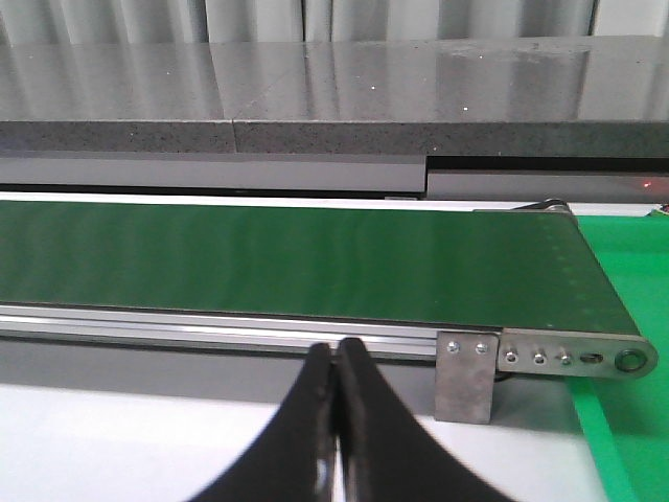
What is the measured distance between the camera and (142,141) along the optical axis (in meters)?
0.614

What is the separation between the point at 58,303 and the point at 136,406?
0.271 ft

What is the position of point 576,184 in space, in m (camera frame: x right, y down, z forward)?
(0.274, -0.061, 0.578)

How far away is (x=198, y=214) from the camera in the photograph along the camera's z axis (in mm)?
427

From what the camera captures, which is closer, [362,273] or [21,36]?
[362,273]

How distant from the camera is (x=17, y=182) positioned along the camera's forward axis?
2.222 feet

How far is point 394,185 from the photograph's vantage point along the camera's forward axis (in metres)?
0.609

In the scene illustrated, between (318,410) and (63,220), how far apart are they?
1.342 ft

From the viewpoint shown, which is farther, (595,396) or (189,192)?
(189,192)

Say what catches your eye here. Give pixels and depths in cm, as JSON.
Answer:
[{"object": "metal bracket", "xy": [466, 375], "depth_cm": 29.9}]

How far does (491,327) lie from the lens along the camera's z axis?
0.287 m

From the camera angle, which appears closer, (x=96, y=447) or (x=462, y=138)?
(x=96, y=447)

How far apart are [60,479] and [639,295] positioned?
0.434 metres

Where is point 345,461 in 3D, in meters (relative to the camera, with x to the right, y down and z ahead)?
(0.003, 0.040, 0.092)

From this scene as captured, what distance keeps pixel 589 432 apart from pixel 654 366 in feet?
0.164

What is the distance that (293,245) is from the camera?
1.234 ft

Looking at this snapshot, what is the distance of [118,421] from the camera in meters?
0.328

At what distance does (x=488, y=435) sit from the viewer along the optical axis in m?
0.308
